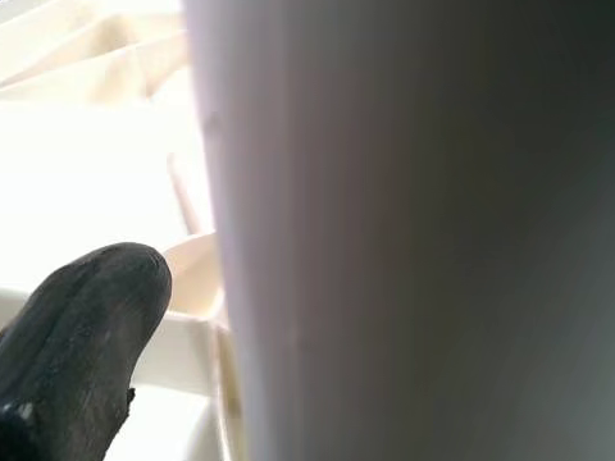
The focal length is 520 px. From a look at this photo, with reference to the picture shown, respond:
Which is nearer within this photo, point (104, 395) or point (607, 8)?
point (607, 8)

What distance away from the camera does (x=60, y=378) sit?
60 mm

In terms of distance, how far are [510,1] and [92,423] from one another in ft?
0.219

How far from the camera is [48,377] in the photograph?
0.059m

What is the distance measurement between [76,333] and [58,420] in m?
0.011

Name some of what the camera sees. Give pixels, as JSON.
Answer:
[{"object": "leg", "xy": [422, 215]}]

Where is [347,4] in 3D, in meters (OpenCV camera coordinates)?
(0.004, -0.024, 0.054)

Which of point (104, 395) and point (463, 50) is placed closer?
point (463, 50)

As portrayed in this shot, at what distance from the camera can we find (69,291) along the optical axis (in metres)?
0.071

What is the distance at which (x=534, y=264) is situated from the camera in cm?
5.9

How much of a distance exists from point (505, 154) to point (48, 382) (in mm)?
56

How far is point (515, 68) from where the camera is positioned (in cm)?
4.7

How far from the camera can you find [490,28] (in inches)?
1.81

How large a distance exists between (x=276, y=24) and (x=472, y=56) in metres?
0.031

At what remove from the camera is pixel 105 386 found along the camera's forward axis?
0.227ft

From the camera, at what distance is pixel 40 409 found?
5.7 cm

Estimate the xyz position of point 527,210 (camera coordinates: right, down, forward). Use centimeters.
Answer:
(2.3, -0.2, 5.5)
